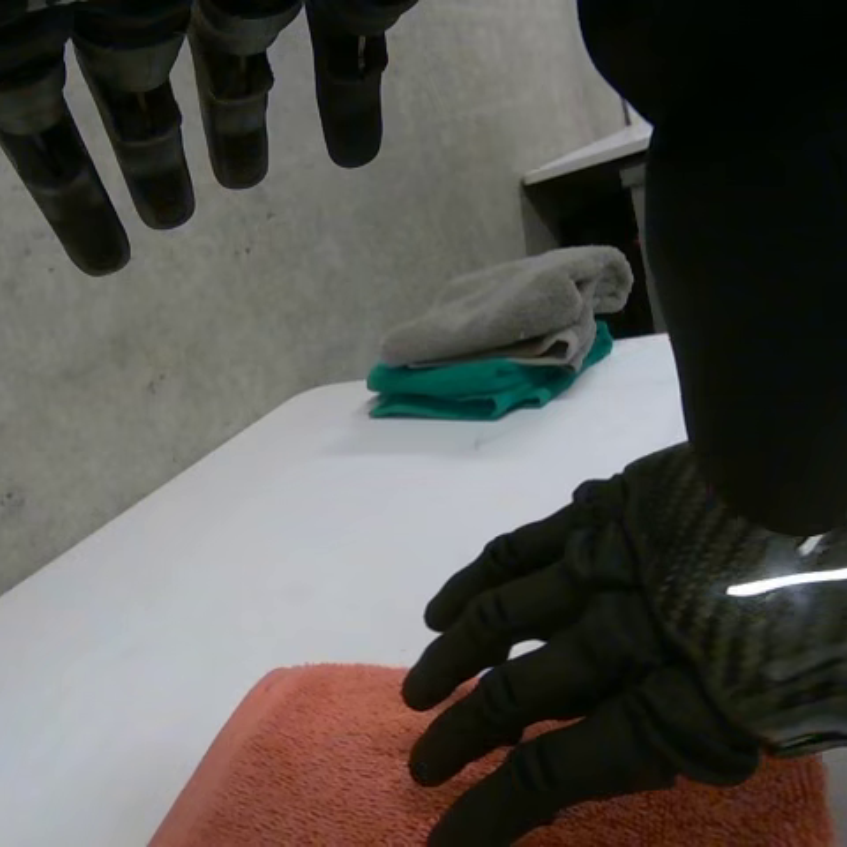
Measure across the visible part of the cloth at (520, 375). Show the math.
Actual size ≈ 23.1 cm
Endpoints: (376, 404), (598, 360)
Apparent size = √((598 - 376)² + (404 - 360)²) = 226 px
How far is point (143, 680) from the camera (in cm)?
42.3
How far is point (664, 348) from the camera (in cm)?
65.8
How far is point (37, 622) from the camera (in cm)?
55.7
